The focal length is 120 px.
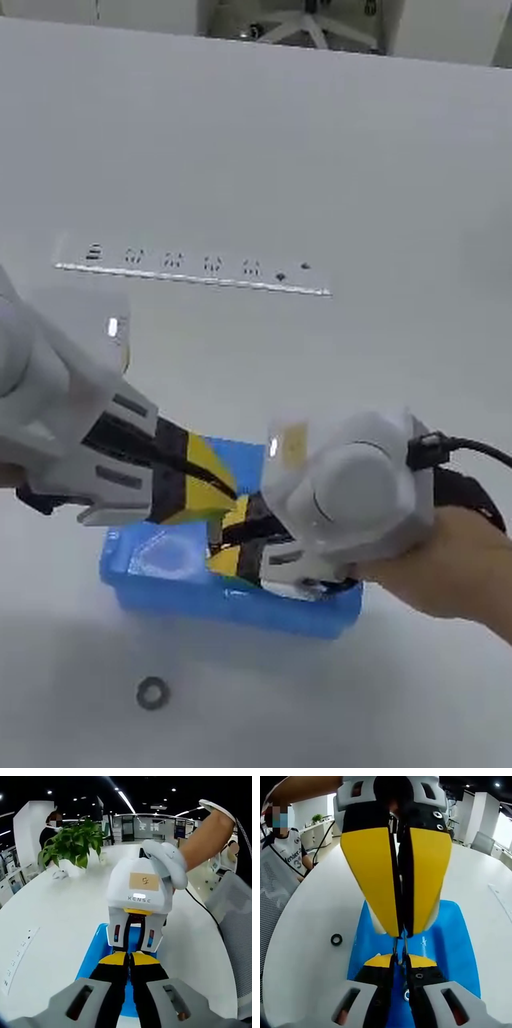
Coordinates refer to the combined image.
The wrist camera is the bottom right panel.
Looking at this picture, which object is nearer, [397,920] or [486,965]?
[397,920]

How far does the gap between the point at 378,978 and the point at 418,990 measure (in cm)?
2.7

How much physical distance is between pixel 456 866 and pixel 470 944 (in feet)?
1.067

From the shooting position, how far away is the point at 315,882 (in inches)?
10.03

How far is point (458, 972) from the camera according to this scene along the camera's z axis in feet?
0.314

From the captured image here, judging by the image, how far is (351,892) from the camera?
22.5cm

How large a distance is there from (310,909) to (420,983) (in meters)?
0.220

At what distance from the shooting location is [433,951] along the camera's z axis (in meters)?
0.138

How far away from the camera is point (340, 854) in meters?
0.368

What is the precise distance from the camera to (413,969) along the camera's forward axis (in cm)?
7.3

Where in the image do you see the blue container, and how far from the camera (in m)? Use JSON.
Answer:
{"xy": [455, 950], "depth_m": 0.115}

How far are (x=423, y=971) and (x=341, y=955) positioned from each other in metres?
0.115

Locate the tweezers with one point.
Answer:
[404,943]

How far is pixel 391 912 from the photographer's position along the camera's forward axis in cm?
5.1

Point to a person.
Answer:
[280, 836]

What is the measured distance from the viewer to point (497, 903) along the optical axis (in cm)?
20.7

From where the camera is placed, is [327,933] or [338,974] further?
[327,933]

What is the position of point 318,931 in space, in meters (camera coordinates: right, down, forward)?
(-0.113, 0.047, 0.161)

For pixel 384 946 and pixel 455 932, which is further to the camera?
pixel 384 946

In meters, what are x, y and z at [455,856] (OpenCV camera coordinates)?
(0.294, -0.200, 0.401)
